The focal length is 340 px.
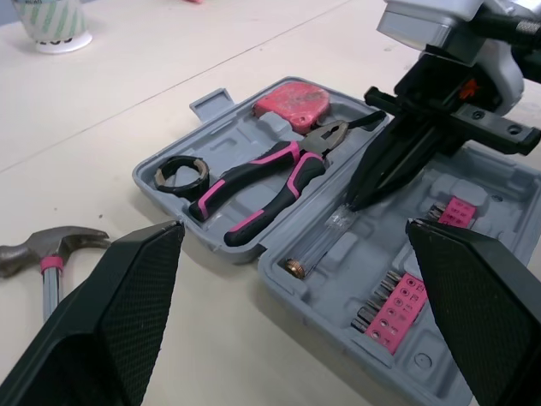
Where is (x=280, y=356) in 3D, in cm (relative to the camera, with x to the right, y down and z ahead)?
(0.5, 8.2, 17.9)

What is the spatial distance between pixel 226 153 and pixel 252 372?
0.170m

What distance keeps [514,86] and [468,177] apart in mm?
85

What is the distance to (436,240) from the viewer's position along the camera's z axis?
87 millimetres

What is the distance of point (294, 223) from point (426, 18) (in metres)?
0.131

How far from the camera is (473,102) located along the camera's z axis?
0.199 metres

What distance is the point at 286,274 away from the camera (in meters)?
0.193

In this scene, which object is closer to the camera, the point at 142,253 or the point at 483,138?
the point at 142,253

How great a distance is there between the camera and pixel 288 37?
47.0 cm

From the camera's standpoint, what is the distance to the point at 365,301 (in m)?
0.189

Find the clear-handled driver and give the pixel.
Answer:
[327, 237]

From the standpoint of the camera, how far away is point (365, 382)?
167 mm

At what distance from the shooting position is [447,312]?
8.1 cm

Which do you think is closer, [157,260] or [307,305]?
[157,260]

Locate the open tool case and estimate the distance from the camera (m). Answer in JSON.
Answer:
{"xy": [503, 188], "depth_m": 0.245}

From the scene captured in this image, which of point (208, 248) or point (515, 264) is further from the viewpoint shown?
point (208, 248)

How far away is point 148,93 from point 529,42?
1.142 feet

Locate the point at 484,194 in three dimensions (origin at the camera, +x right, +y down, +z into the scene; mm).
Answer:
(147, -6, 230)

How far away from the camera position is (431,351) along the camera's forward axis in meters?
0.167
